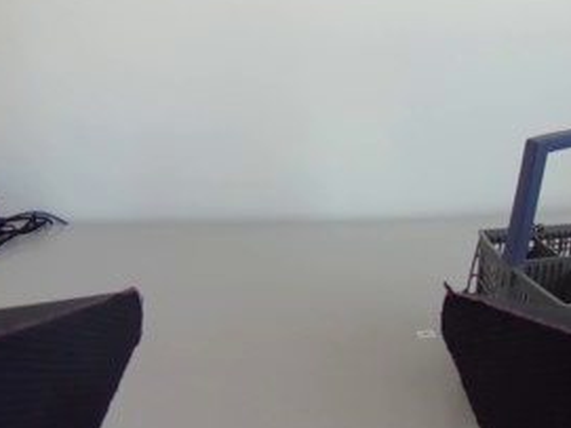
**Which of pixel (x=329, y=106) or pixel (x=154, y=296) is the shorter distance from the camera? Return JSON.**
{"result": "pixel (x=154, y=296)"}

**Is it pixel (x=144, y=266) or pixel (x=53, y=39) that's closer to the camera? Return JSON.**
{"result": "pixel (x=144, y=266)"}

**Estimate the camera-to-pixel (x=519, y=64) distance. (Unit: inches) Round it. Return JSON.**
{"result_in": 30}

